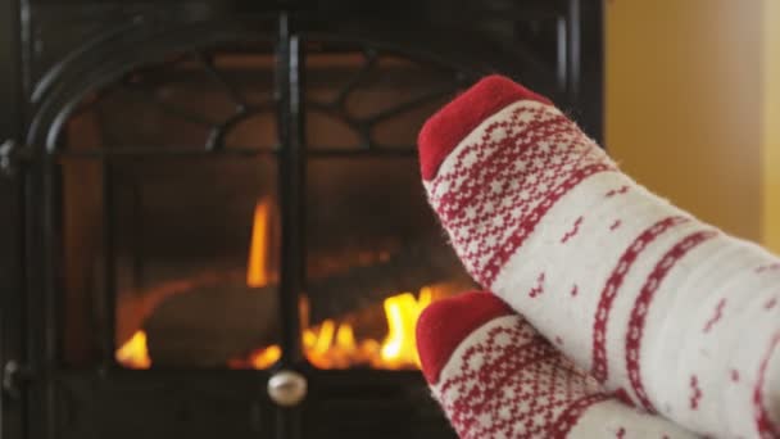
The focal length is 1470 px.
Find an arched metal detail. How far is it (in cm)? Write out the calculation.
Pixel: (204, 48)
Opposite edges: (35, 90), (493, 67)
Size in pixels = sqrt((493 - 35)^2 + (90 - 67)^2) = 459 px
True size ≈ 42.0 cm
Depth = focal length * true size / size in pixels = 1470 * 42.0 / 459 = 134.5 cm
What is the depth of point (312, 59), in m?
1.342
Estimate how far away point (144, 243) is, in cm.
138.6
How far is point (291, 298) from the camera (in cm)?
133.6
